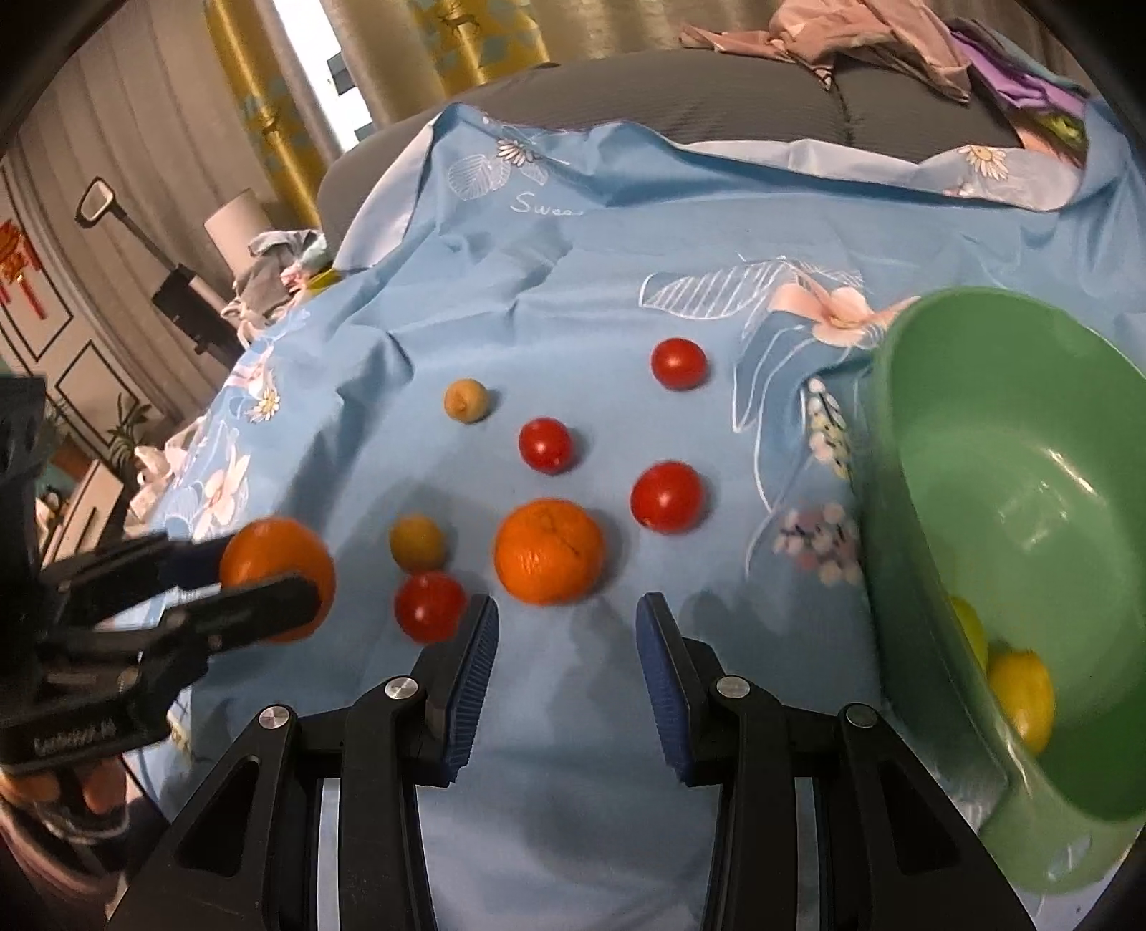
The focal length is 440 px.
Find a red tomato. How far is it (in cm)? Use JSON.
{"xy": [666, 499], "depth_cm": 16.4}
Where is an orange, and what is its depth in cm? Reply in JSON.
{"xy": [546, 548], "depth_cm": 15.0}
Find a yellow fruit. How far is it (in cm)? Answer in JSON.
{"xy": [415, 538], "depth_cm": 18.8}
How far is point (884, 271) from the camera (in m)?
0.24
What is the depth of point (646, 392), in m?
0.23
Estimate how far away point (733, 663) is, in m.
0.13
